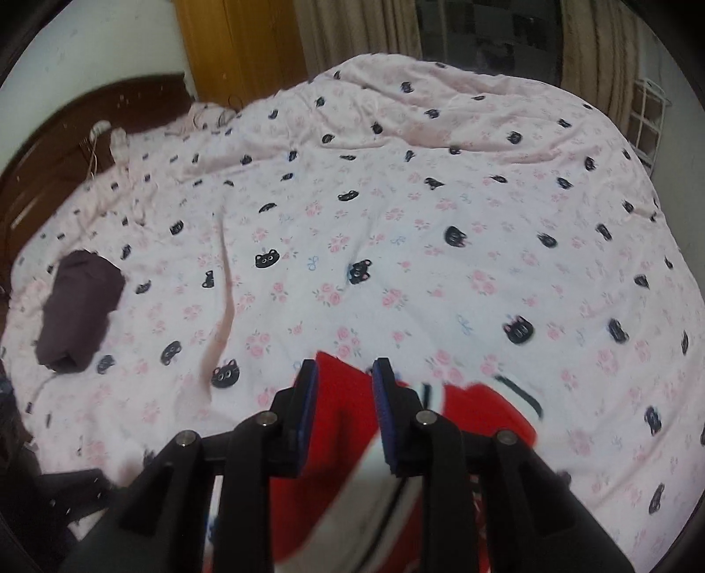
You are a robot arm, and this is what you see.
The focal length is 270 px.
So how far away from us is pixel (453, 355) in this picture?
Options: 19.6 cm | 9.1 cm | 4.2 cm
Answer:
19.6 cm
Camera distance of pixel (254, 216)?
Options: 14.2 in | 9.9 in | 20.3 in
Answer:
14.2 in
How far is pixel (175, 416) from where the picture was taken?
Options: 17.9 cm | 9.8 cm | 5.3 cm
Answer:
17.9 cm
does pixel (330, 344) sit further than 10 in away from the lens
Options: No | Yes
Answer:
No
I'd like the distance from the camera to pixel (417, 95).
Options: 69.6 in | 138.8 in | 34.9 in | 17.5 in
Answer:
17.5 in
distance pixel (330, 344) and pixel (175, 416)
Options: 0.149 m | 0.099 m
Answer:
0.149 m
